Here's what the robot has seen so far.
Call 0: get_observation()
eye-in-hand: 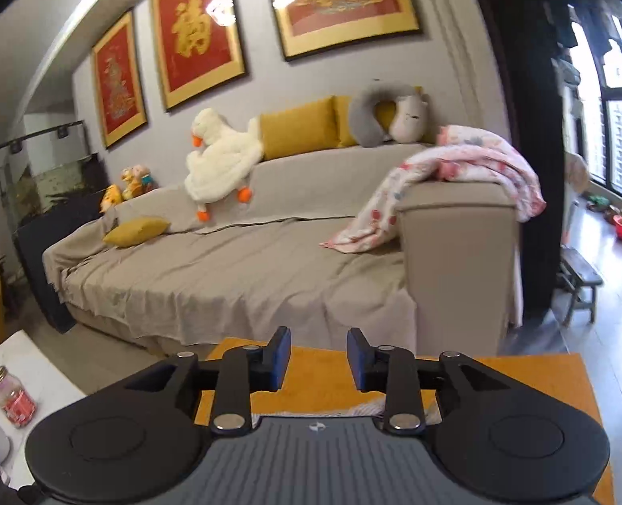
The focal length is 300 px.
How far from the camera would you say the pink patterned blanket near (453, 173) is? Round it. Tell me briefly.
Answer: Maybe 23 in.
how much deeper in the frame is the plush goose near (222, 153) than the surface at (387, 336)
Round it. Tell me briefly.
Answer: Looks like 32 in.
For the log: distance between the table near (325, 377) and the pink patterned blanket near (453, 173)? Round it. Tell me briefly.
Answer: They're about 19 in apart.
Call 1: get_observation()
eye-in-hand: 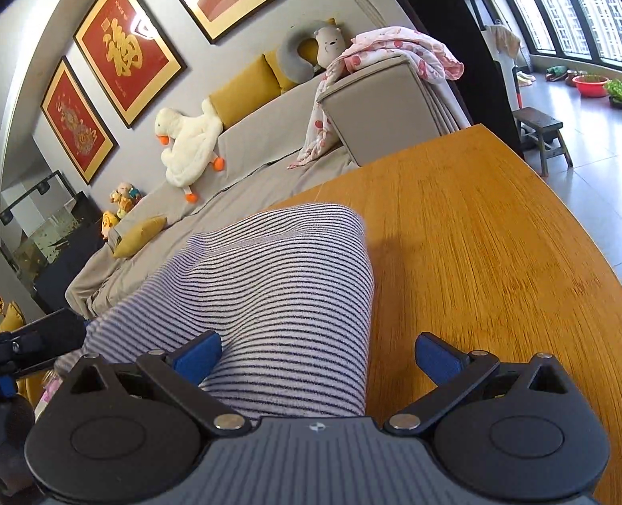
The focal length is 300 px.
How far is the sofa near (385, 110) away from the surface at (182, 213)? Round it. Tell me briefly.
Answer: Just about 58 in.
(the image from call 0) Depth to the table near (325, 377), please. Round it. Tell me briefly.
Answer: Estimated at 14 in.
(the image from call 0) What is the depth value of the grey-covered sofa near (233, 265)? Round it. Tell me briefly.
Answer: Somewhere near 37 in.
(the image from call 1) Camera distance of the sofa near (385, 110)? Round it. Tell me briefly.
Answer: I'd estimate 24 in.
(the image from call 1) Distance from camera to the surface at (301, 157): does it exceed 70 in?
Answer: No.
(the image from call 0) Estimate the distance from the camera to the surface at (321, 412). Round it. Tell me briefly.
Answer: Approximately 12 in.
